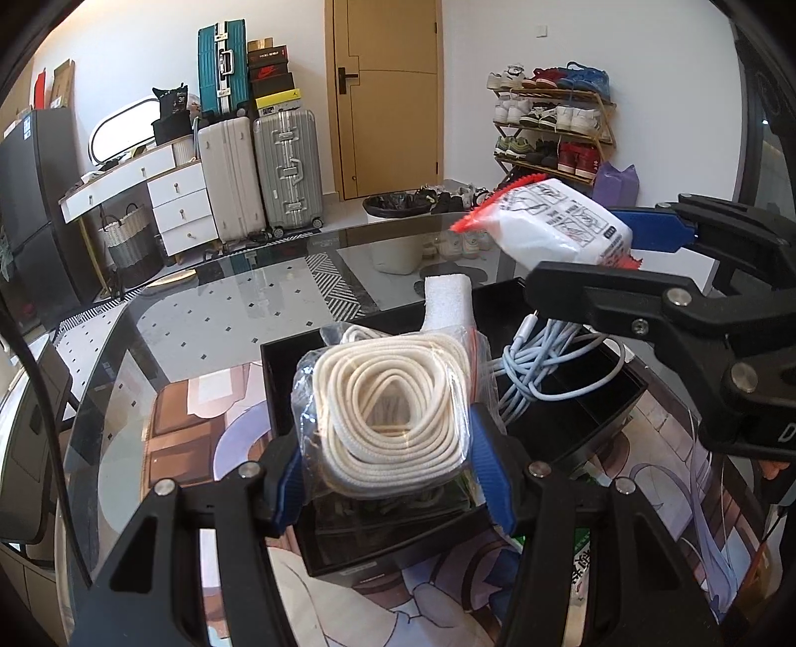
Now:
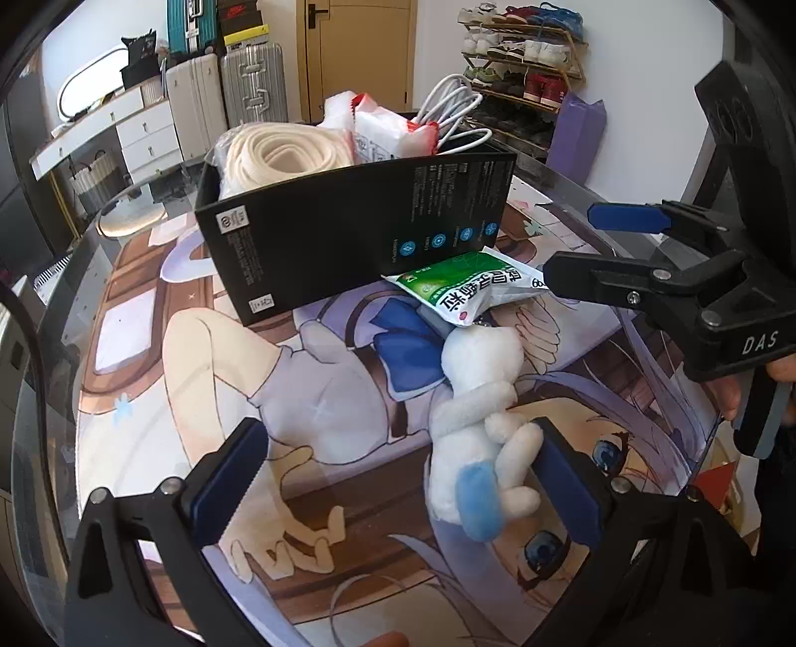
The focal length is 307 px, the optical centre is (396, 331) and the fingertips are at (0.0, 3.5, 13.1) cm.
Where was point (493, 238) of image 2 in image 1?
[594, 449]
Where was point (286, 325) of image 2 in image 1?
[397, 588]
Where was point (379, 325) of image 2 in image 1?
[494, 584]
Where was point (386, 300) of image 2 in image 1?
[498, 553]
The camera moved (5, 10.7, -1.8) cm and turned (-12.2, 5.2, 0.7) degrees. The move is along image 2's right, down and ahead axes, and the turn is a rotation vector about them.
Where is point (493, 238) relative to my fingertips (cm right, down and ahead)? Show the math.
Same point in image 1: (594, 449)
Lens distortion: too large to triangulate
Estimated depth ≈ 20.1 cm
Right of the camera ≈ 6.8 cm
Down from the camera ≈ -6.5 cm
Offset = (right, down, depth) - fingertips = (6.8, -6.5, 20.1) - (0.0, 3.5, 13.1) = (6.8, -10.0, 7.0) cm
Between the fingers? no
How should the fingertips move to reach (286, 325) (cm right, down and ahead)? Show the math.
Same point in image 1: (397, 588)
Lens distortion: too large to triangulate
Estimated depth ≈ 15.8 cm
Right of the camera ≈ -5.9 cm
Down from the camera ≈ -0.3 cm
Offset = (right, down, depth) - fingertips = (-5.9, -0.3, 15.8) - (0.0, 3.5, 13.1) = (-5.9, -3.8, 2.7) cm
Between the fingers? no
